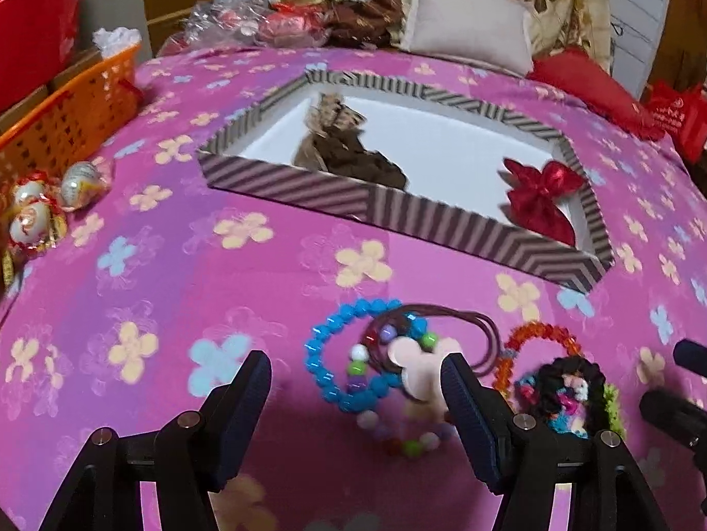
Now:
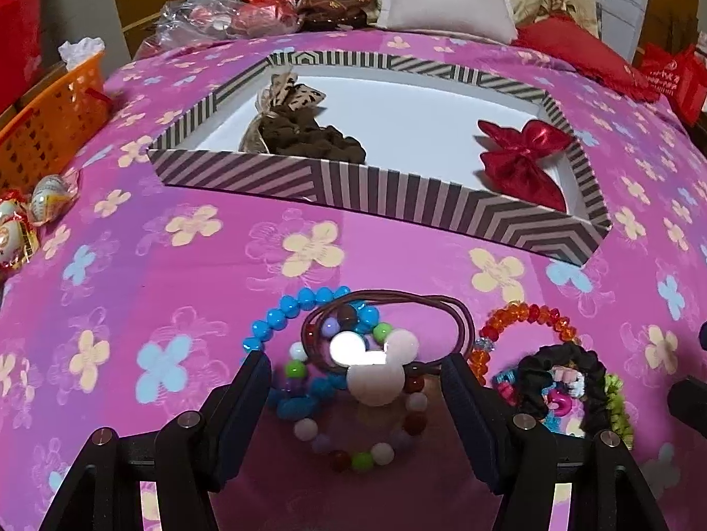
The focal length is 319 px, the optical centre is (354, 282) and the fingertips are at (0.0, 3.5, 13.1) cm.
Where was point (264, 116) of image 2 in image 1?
[314, 134]
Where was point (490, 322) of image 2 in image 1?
[514, 336]
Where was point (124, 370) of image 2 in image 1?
[174, 364]
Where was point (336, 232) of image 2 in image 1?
[384, 250]
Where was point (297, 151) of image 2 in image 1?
[348, 172]
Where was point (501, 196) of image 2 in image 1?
[524, 230]
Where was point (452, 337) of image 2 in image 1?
[483, 347]
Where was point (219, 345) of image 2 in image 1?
[279, 345]
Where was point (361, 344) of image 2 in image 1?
[417, 348]
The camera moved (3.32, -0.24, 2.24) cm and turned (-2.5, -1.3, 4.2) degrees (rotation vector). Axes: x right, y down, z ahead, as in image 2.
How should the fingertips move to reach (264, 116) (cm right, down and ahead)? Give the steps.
Same point in image 1: (314, 134)
Lens distortion: too large to triangulate
Depth by eye: about 21.3 cm
Right of the camera: about -6.9 cm
Down from the camera: about -12.7 cm
From the fingertips = (right, down, depth) - fingertips = (-6.9, -12.7, 21.3) - (0.0, 3.5, 13.1) = (-6.9, -16.2, 8.2) cm
Is that point where the fingertips would close? no
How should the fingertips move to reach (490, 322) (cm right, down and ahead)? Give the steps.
Same point in image 1: (514, 336)
Lens distortion: too large to triangulate
Depth by eye: about 14.8 cm
Right of the camera: about 6.8 cm
Down from the camera: about 2.0 cm
From the fingertips = (right, down, depth) - fingertips = (6.8, 2.0, 14.8) - (0.0, 3.5, 13.1) = (6.8, -1.5, 1.7) cm
Is that point where the fingertips would close? no
